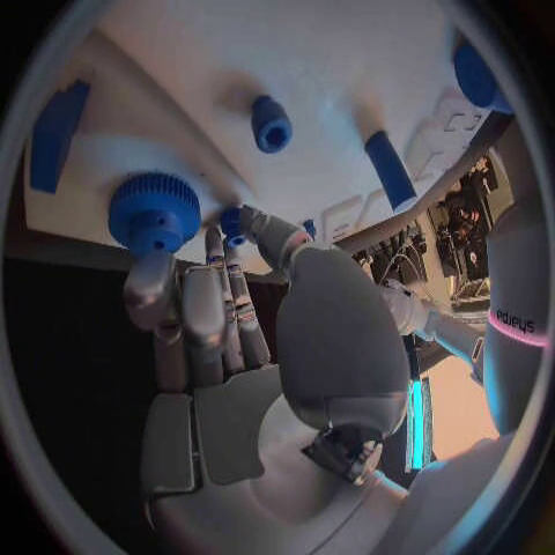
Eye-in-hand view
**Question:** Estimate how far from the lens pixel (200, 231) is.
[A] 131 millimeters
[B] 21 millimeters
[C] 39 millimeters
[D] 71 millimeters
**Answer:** [A] 131 millimeters

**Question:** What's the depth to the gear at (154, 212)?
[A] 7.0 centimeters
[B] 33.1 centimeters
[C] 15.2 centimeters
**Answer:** [A] 7.0 centimeters

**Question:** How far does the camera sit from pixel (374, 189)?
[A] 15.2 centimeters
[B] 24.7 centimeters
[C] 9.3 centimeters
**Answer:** [A] 15.2 centimeters

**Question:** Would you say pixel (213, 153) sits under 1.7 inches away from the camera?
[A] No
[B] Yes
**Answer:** [A] No

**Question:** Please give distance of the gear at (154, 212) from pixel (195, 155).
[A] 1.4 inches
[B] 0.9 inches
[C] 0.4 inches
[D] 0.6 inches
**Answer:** [A] 1.4 inches

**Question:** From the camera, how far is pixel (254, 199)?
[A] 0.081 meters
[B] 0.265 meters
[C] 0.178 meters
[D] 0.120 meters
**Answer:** [D] 0.120 meters

